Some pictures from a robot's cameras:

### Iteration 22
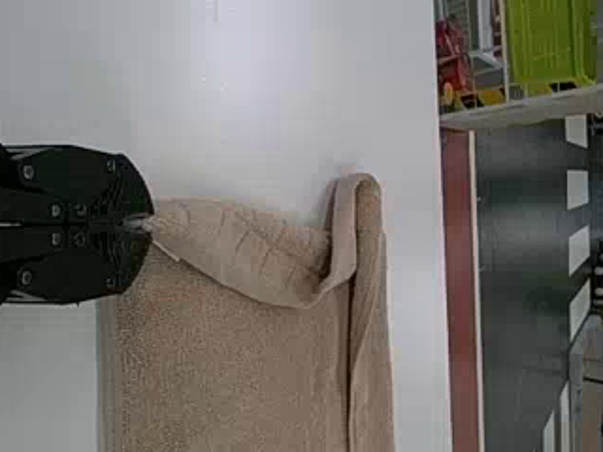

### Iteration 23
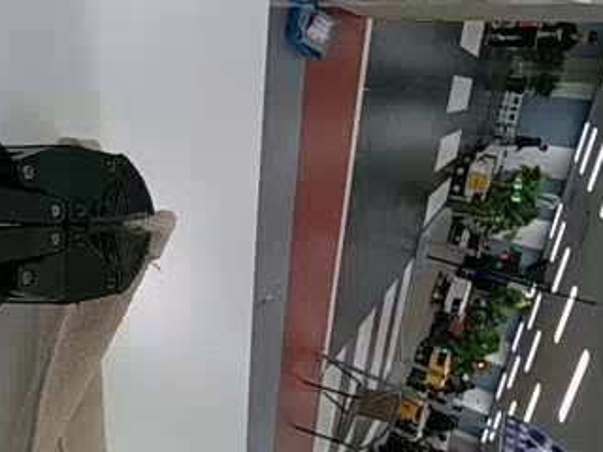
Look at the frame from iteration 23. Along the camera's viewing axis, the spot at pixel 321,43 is 209.5 centimeters out.
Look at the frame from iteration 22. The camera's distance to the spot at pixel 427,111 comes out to 50.1 centimeters.
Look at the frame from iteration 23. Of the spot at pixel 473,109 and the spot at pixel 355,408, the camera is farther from the spot at pixel 473,109.
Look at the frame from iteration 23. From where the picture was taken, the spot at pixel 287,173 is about 243.7 centimeters away.
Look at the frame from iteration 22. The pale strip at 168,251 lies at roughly 24.9 centimeters from the camera.
